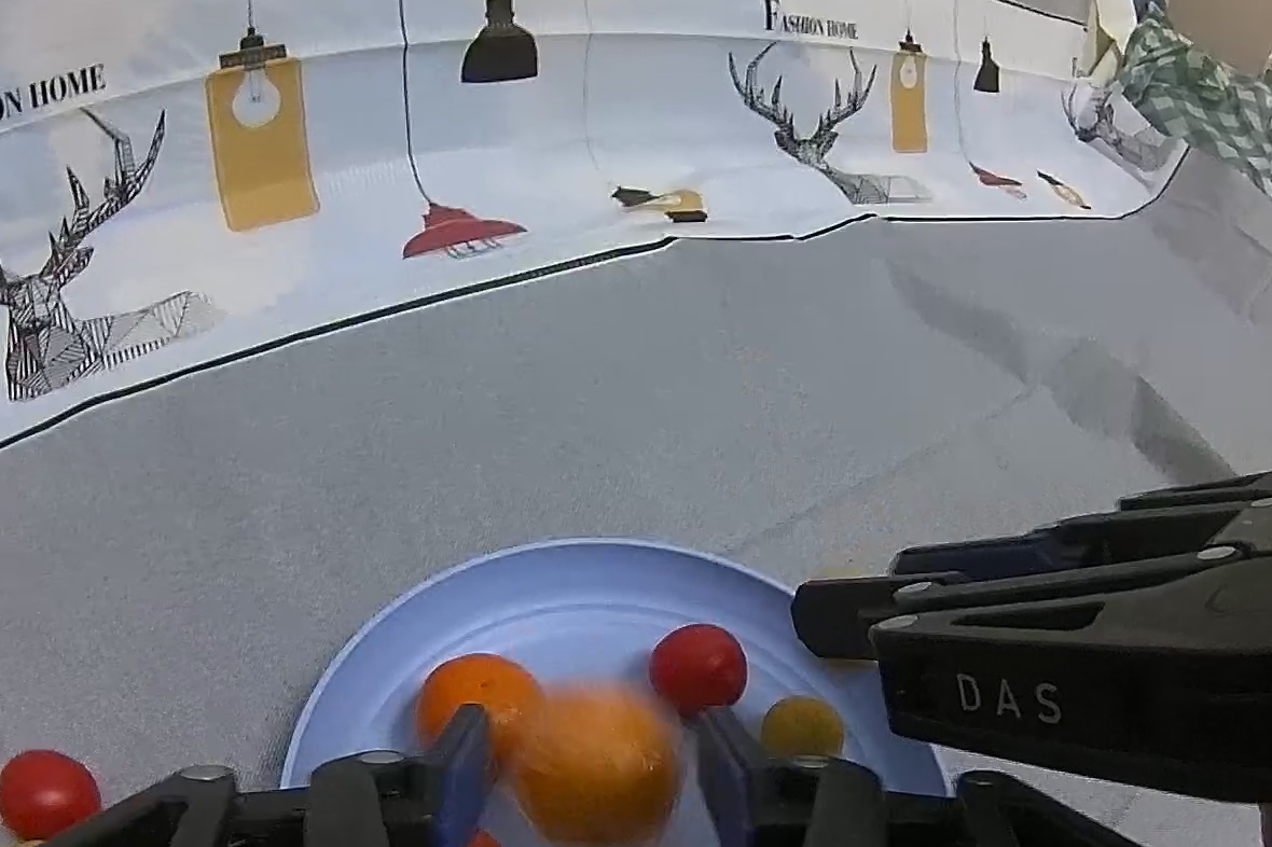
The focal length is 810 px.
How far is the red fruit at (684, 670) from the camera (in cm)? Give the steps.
Real span ~ 3.1 cm
Edge pixels: (650, 679), (744, 657)
Span in pixels = sqrt((744 - 650)**2 + (679 - 657)**2) = 97 px
Distance = focal length * real span / span in pixels = 810 * 3.1 / 97 = 25.9 cm
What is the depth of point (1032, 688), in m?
0.099
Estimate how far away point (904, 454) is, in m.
0.388
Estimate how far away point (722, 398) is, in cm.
39.3
